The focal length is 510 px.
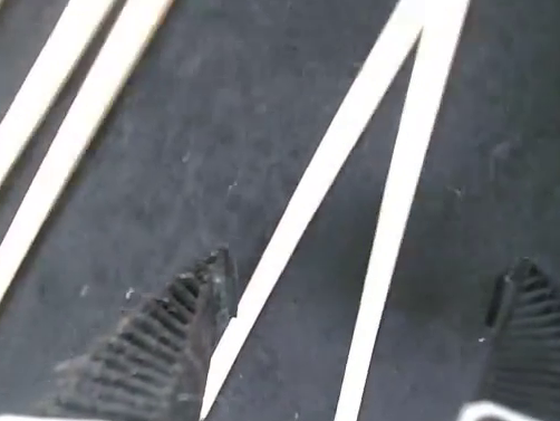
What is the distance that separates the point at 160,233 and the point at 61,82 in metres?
0.044

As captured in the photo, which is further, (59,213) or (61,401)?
(59,213)

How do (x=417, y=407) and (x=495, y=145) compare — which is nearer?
(x=495, y=145)

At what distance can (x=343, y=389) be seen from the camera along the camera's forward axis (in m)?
0.151

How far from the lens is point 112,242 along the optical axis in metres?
0.134

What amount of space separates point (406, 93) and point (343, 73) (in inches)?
0.65

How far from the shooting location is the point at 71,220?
13.1cm

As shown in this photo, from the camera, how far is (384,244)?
136 millimetres

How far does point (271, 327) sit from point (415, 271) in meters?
0.043

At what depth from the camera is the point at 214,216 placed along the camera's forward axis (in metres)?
0.132

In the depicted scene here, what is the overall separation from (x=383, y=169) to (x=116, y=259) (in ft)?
0.244

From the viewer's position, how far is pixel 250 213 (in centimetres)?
13.2

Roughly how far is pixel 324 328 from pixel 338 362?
1.2 cm

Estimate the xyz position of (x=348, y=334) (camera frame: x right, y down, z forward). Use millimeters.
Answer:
(20, 35, 145)

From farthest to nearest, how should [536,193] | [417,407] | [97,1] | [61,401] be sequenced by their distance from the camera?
[417,407] → [536,193] → [97,1] → [61,401]

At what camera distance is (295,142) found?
0.127 metres

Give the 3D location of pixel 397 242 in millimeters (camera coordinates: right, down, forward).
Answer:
(32, 9, 136)

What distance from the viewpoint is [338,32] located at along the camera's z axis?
0.118m

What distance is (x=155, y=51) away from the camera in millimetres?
118

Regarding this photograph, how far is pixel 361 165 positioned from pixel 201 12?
0.054 metres

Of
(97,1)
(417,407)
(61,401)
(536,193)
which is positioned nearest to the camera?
(61,401)

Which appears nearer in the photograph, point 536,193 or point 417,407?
point 536,193

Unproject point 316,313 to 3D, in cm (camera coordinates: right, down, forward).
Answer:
(1.0, 2.9, 14.3)
